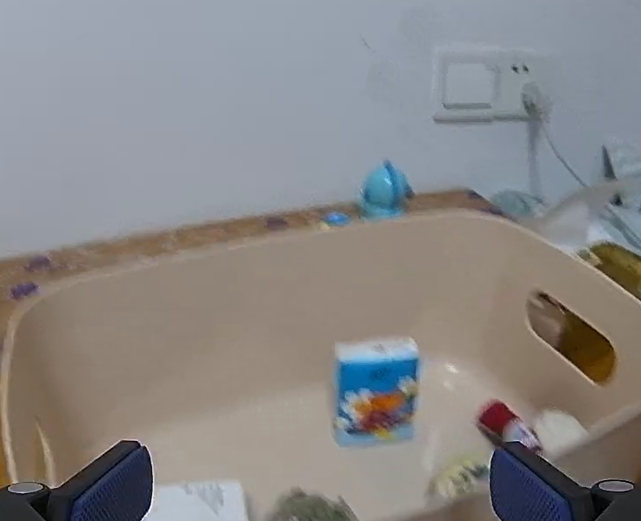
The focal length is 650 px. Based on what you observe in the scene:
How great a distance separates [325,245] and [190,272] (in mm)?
82

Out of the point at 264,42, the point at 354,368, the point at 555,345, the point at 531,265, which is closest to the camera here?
the point at 354,368

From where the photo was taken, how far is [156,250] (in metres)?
0.632

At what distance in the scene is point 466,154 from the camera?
2.570ft

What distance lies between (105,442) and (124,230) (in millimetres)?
335

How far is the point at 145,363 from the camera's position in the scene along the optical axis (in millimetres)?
361

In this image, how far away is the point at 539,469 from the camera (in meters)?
0.116

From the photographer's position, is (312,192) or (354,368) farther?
(312,192)

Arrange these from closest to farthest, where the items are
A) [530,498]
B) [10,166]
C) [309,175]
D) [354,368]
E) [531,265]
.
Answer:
[530,498], [354,368], [531,265], [10,166], [309,175]

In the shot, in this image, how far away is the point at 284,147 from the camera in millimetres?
689

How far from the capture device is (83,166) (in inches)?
24.11

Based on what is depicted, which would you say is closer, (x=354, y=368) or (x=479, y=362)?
(x=354, y=368)

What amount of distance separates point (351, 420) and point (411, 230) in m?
0.123

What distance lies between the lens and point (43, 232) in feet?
2.042

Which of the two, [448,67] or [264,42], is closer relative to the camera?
[264,42]

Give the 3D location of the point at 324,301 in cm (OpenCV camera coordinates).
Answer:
(0.3, 2.5, 39.8)

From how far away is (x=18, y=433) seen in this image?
234 mm

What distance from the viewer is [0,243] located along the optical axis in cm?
60.8

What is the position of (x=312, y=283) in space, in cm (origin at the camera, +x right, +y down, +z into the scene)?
(-0.5, 1.3, 39.0)

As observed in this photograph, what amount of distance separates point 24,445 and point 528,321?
11.75 inches

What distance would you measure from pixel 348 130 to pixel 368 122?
0.086 feet

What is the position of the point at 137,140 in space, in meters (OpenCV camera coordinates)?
(-0.182, -0.121, 0.624)

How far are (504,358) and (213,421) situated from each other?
0.192m
